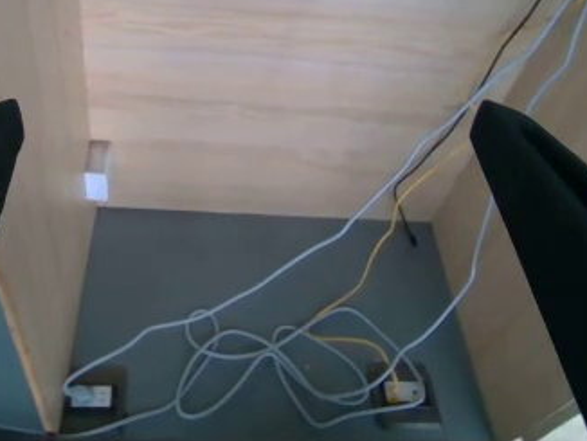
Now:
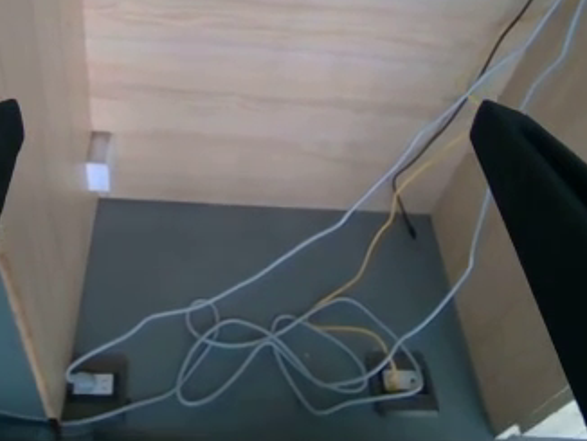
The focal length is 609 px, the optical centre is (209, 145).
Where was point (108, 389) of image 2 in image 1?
[106, 402]
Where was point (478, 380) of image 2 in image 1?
[480, 392]
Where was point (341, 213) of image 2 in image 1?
[342, 222]
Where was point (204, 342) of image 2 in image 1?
[203, 354]
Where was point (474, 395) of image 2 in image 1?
[477, 406]
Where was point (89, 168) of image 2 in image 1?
[87, 177]
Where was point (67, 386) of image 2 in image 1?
[65, 399]
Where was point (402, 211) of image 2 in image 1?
[403, 220]
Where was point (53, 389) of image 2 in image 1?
[50, 403]
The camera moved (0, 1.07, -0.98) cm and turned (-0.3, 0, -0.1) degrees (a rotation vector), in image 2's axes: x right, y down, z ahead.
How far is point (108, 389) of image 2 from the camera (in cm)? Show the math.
Match in image 1: (106, 402)
Lens distortion: small
Corrected for the turn = (106, 402) rotated by (0.3, 0, 0.1) degrees = (106, 398)
Shift in y = 398 - 389 = 9 px, too small to triangulate
Depth by eye ≈ 101.0 cm
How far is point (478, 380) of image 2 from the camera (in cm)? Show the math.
Match in image 1: (480, 392)
Lens distortion: small
Corrected for the turn = (480, 392) rotated by (0.3, 0, 0.1) degrees = (479, 389)
Shift in y = 389 - 380 = 9 px, too small to triangulate
Depth by eye ≈ 108.2 cm
